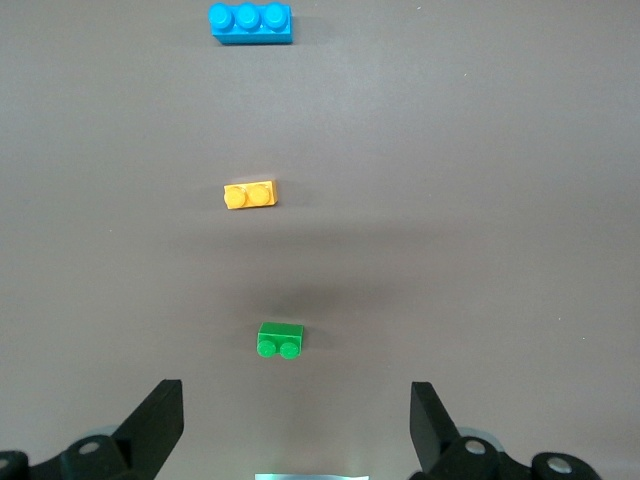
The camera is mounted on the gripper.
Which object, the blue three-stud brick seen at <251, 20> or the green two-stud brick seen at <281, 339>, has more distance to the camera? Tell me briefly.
It's the green two-stud brick.
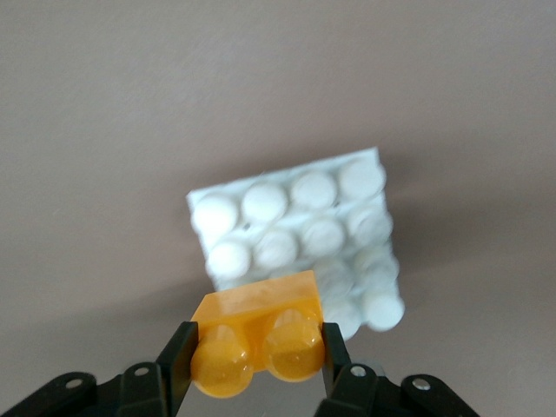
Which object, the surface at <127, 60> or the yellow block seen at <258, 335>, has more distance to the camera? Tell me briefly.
It's the surface at <127, 60>.
